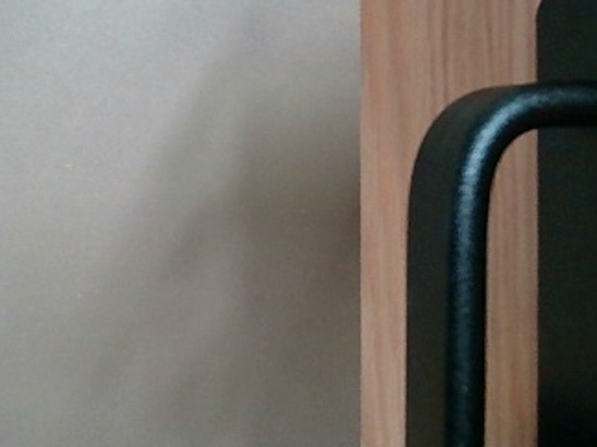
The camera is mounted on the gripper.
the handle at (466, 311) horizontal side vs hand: right
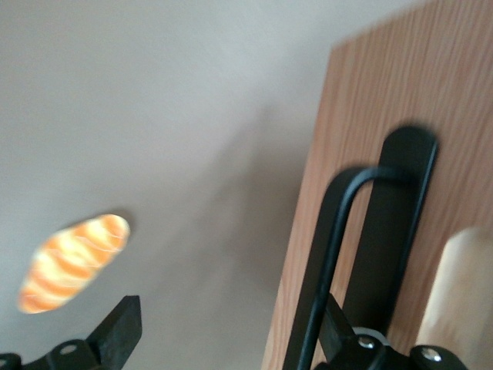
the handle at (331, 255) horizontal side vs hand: right
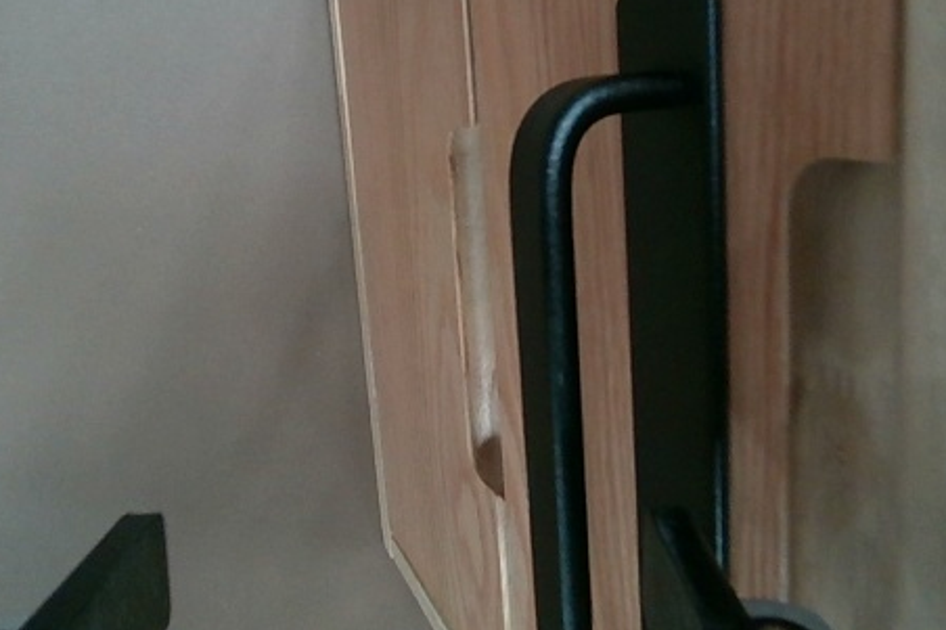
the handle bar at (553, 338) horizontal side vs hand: right
